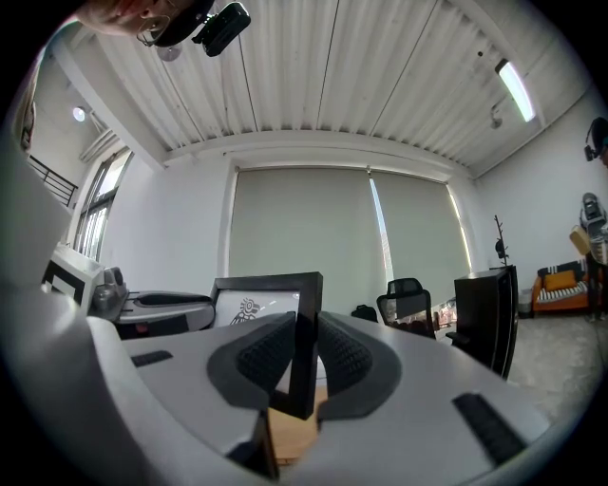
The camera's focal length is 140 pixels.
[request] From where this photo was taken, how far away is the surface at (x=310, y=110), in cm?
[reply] The depth is 130 cm.
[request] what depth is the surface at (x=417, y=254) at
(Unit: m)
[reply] The camera is 1.60 m from the surface at (x=417, y=254).
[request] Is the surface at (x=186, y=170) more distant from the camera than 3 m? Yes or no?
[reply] no
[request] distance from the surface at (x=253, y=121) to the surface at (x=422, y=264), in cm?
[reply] Roughly 278 cm.
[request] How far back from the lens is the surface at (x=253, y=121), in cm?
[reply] Approximately 136 cm.
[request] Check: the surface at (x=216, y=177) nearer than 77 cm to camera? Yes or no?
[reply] no
